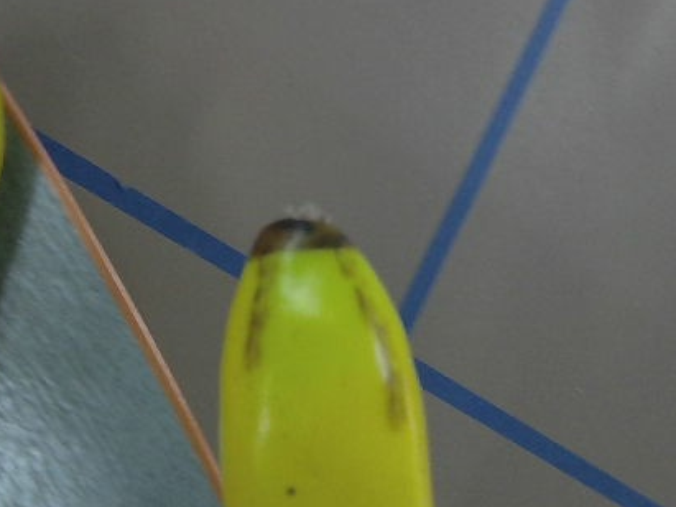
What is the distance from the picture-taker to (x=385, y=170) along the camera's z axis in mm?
339

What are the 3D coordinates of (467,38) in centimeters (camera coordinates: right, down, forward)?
(6.0, -9.9, 35.5)

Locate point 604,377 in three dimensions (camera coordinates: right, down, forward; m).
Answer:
(0.128, 0.060, 0.387)

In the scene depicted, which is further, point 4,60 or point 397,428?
point 4,60

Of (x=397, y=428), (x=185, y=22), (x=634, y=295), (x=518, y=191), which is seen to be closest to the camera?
(x=397, y=428)

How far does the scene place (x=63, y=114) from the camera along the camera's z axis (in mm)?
285

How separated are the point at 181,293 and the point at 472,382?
141 mm

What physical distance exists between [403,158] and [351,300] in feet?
0.683

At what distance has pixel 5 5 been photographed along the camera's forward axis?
0.276 meters

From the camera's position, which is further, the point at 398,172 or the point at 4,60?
the point at 398,172

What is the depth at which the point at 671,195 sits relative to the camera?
1.318 feet

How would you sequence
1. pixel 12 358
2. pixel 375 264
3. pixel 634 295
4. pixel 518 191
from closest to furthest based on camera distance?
pixel 12 358 → pixel 375 264 → pixel 518 191 → pixel 634 295

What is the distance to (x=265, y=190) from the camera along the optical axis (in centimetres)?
31.8

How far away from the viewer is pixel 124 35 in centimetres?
29.4

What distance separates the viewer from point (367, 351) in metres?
0.141

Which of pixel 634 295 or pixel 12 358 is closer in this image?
pixel 12 358

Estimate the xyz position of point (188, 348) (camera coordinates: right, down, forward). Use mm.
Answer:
(-60, 38, 306)

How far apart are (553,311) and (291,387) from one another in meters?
0.260

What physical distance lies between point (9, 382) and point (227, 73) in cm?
15.0

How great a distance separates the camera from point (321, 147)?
327mm

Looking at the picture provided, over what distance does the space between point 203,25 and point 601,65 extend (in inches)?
7.87

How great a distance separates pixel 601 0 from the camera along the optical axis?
38.3 centimetres

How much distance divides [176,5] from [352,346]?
0.211 metres
